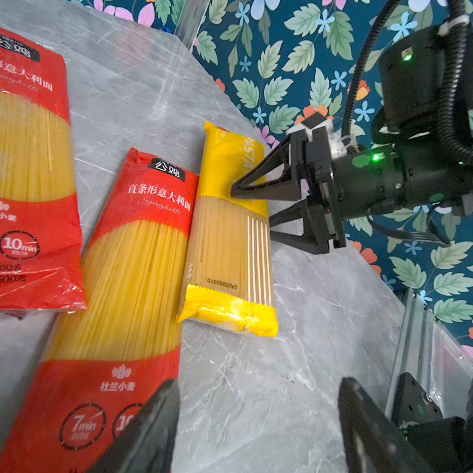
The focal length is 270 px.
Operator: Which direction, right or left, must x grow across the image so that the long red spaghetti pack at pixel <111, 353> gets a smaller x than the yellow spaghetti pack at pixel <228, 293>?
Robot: right
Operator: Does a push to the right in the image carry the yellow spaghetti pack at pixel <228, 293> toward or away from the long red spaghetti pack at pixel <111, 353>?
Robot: away from
